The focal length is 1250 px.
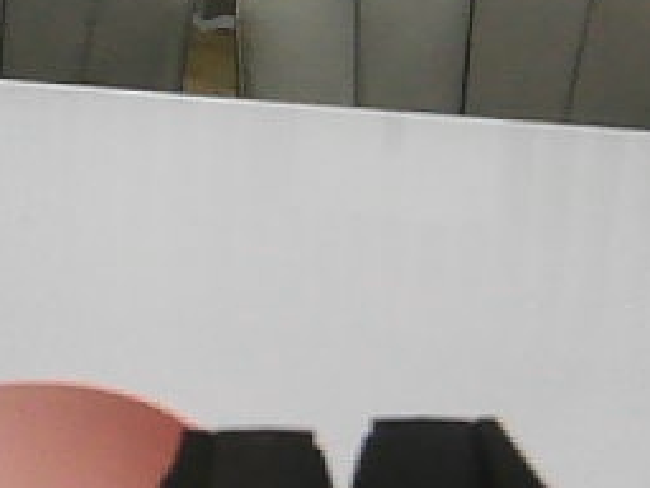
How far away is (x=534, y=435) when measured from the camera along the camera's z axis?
1.697 ft

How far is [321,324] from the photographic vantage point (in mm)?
602

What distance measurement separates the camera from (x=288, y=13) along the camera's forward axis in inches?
49.99

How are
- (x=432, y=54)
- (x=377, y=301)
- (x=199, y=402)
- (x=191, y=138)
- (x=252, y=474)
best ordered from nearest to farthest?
(x=252, y=474) → (x=199, y=402) → (x=377, y=301) → (x=191, y=138) → (x=432, y=54)

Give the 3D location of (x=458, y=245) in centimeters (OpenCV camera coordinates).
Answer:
(7.4, 0.1, 69.8)

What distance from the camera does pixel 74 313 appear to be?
23.54 inches

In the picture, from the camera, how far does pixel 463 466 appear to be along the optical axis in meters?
0.113

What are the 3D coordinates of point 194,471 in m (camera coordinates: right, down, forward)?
(-0.011, 0.019, 0.108)

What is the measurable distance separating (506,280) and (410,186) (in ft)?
0.463

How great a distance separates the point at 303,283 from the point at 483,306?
0.303 ft

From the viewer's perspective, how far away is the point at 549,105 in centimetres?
131.3

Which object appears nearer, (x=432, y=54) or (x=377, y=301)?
(x=377, y=301)

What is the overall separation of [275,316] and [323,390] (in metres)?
0.071

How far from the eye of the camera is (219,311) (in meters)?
0.608

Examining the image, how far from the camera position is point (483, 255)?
0.685m

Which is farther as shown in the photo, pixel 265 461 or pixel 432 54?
pixel 432 54

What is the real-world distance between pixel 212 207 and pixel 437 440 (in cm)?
62.2

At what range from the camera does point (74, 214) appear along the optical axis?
0.710 metres

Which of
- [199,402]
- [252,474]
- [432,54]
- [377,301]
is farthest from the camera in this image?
[432,54]

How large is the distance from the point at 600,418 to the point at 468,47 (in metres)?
0.863

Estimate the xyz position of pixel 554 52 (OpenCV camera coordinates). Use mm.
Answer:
(241, -201, 1304)

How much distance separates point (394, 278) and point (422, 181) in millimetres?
151

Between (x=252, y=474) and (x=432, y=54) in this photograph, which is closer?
(x=252, y=474)
